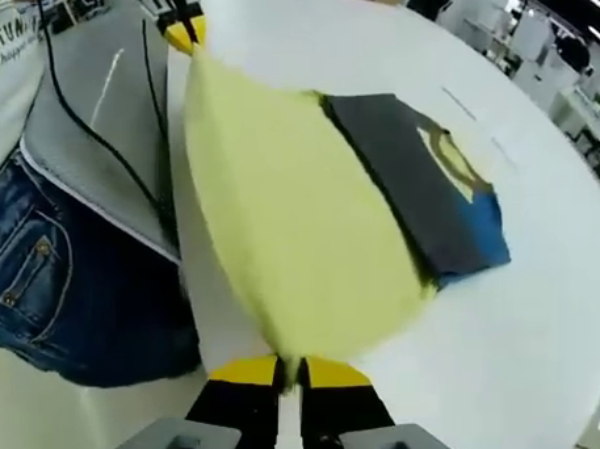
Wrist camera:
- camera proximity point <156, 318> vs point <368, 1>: point <156, 318>
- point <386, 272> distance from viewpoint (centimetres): 25
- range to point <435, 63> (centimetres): 61
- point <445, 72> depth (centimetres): 59
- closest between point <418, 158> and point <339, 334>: point <339, 334>
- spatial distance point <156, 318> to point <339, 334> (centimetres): 22
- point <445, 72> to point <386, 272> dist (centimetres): 64
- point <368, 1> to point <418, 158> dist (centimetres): 118
